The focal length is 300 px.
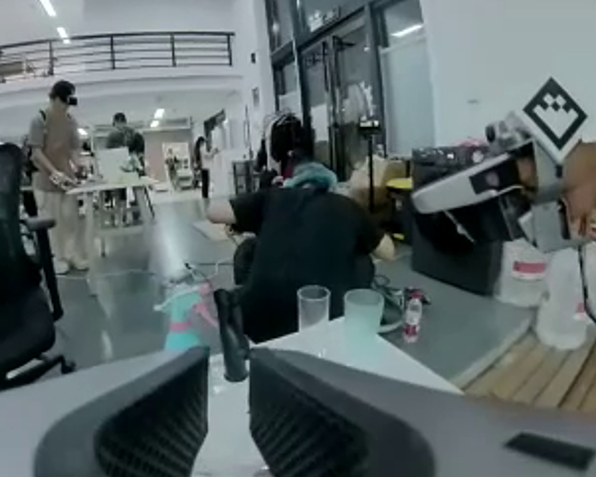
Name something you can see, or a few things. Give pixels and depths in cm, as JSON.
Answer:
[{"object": "teal cup", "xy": [361, 313], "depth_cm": 59.4}]

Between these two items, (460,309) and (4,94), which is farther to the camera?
(4,94)

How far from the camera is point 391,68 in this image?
3.114 meters

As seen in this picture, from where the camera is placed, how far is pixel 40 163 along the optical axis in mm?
1708

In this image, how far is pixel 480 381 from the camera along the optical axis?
1.116m

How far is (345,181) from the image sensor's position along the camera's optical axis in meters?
4.143

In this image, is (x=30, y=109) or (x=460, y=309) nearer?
(x=460, y=309)

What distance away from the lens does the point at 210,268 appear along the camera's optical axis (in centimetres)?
230.1

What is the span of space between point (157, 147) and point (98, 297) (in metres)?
5.185

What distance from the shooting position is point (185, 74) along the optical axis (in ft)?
16.406

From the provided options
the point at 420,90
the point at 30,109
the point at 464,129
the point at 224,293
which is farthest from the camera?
the point at 30,109

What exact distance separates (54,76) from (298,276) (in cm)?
599.3

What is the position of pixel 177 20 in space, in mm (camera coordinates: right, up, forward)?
(-2282, 4497, 4811)

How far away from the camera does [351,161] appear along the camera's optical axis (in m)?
3.988

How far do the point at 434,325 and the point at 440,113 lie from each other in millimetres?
1798

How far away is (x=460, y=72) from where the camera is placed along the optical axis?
2.169 m

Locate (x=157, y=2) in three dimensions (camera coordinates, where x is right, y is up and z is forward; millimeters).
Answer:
(-2644, 4850, 4517)

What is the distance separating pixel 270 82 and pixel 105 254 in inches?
166.23
